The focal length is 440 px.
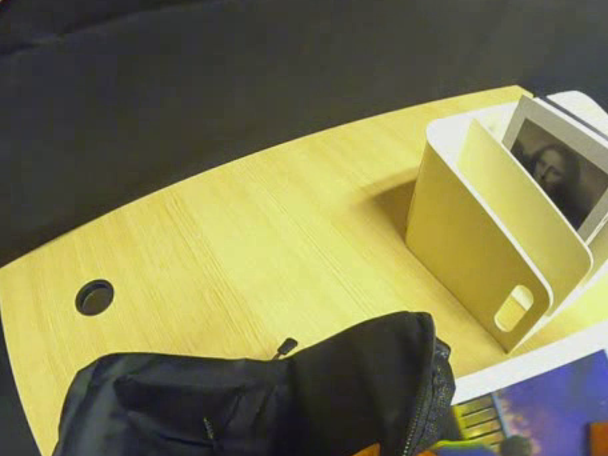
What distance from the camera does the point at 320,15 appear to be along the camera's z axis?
501 mm

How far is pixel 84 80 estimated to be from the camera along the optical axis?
1.378ft

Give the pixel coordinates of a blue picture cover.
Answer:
[555, 424]

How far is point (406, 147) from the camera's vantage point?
2.382 feet

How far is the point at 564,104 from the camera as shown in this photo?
1.753ft

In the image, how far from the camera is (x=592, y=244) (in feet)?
1.49

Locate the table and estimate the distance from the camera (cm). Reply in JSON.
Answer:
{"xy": [260, 239], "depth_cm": 58.1}

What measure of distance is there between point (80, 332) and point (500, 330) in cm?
52.7

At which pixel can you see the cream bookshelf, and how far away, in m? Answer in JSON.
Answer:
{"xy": [475, 226], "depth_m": 0.419}

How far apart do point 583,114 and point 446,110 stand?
1.035 feet

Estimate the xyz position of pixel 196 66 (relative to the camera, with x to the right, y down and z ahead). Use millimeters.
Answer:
(-141, -230, 489)

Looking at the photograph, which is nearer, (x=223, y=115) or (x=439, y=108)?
(x=223, y=115)

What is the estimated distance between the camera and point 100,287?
1.749ft

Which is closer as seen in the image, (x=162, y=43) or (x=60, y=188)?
(x=162, y=43)

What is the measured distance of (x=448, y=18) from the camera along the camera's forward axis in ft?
1.95

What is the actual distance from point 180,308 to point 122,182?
23.5 centimetres

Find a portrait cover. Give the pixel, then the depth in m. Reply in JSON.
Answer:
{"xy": [568, 175], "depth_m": 0.410}

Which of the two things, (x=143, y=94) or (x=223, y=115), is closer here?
(x=143, y=94)

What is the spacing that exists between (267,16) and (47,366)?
1.823ft

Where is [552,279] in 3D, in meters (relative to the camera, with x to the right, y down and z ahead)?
(0.294, 0.063, 0.441)

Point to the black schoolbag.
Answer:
[182, 439]

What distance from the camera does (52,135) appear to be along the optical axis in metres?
0.45
